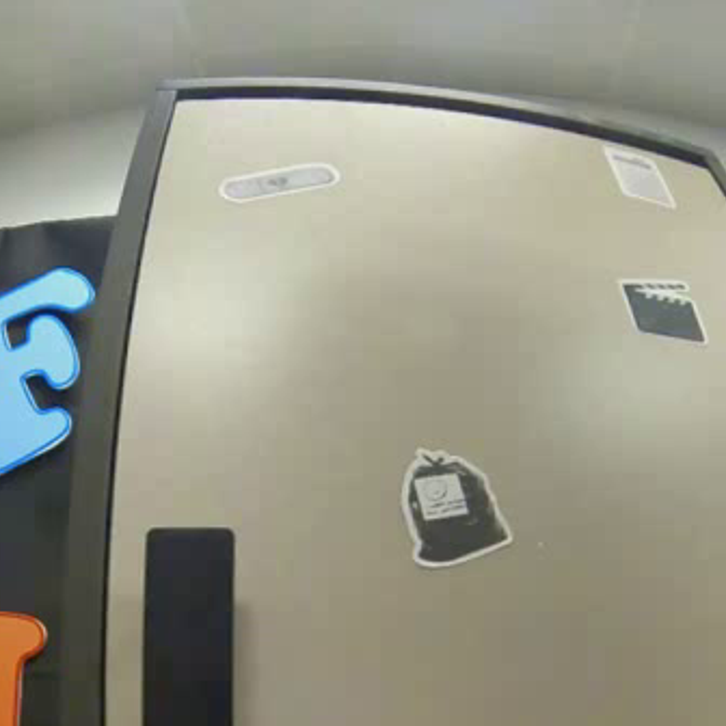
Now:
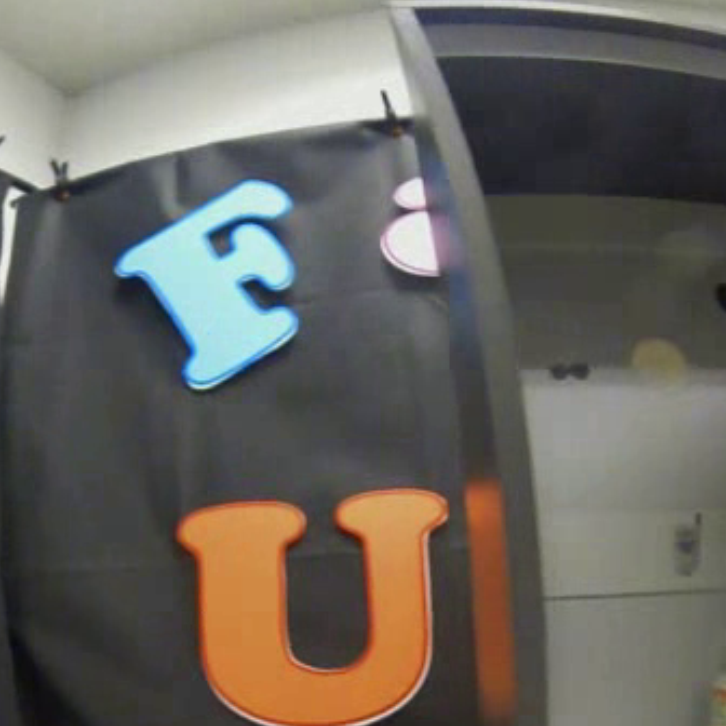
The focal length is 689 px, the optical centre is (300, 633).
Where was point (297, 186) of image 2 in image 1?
[103, 280]
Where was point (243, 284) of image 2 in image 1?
[28, 379]
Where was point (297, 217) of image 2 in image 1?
[95, 313]
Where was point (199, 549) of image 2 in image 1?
out of view
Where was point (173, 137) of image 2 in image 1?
[14, 211]
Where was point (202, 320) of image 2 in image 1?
out of view
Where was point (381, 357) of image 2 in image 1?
hidden
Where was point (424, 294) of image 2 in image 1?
hidden
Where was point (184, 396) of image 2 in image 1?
out of view
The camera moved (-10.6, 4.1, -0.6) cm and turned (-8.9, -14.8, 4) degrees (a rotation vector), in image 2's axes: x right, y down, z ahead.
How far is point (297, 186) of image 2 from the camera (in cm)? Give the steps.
Match in image 1: (103, 280)
Lens distortion: too large to triangulate
Estimated depth ≈ 77.3 cm
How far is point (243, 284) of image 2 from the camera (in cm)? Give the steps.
Match in image 1: (28, 379)
Lens distortion: too large to triangulate
Estimated depth ≈ 80.8 cm
